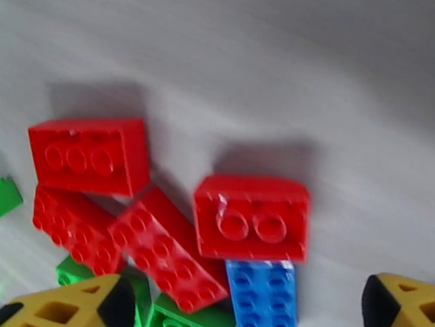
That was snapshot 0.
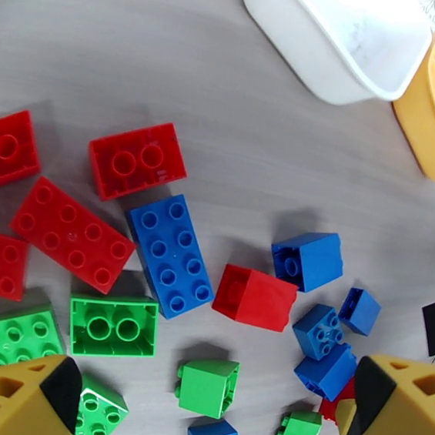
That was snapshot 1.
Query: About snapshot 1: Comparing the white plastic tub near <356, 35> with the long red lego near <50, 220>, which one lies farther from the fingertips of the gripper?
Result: the white plastic tub
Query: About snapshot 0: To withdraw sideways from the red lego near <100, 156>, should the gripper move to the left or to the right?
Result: right
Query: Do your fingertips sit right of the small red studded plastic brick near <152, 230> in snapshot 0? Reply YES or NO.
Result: YES
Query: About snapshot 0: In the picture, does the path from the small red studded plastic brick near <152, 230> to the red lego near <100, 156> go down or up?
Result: up
